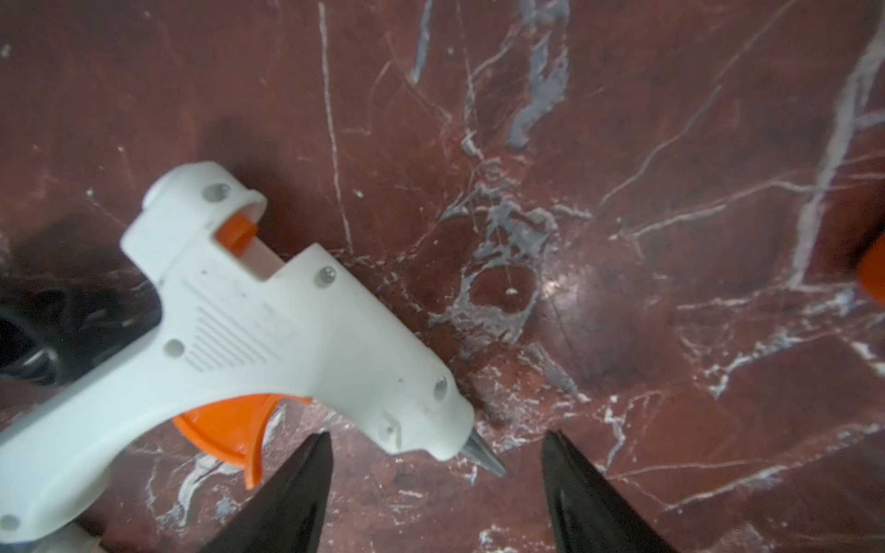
The side offset from the fingertips to the white glue gun works out to 4 cm left.
